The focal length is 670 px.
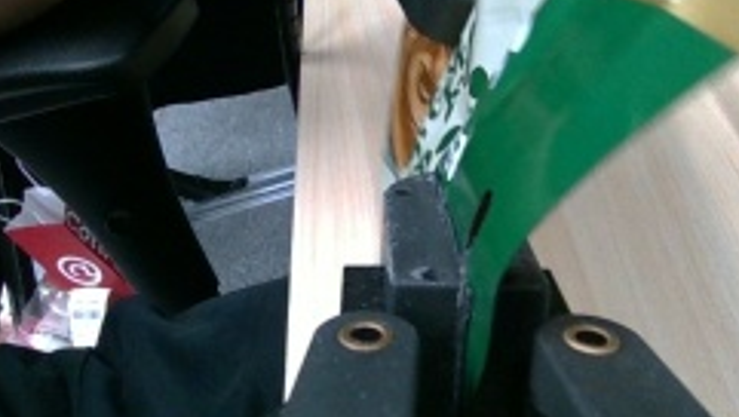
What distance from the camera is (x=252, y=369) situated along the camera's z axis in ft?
0.890

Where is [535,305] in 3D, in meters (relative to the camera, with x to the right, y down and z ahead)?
(0.019, 0.011, 0.076)

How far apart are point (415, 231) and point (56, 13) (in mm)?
338

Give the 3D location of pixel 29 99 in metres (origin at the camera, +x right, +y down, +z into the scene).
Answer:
(-0.177, -0.057, 0.345)

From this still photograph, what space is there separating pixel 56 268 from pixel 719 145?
1.189 m

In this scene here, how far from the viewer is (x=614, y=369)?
6.5 cm

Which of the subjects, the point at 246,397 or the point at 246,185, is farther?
the point at 246,185

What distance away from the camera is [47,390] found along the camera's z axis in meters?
0.323

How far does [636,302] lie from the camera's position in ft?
0.661

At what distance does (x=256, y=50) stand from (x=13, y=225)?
520 millimetres

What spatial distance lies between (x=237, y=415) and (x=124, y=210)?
22.3 centimetres

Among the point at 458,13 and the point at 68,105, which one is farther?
the point at 68,105

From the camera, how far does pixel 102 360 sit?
327mm

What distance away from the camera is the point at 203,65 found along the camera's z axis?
4.312 ft

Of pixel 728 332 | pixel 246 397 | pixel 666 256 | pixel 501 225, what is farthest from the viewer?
pixel 246 397

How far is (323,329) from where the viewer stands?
7.2 cm

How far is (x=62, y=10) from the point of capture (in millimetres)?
356

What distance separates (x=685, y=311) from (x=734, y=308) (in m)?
0.013

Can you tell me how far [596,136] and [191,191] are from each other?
1.424 metres

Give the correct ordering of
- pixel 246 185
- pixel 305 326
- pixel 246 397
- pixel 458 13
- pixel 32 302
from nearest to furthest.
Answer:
pixel 458 13, pixel 305 326, pixel 246 397, pixel 32 302, pixel 246 185

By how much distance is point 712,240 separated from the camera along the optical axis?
205 millimetres

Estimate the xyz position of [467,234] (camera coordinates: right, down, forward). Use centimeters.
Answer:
(1.2, 0.3, 8.2)

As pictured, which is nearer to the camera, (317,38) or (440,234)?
(440,234)
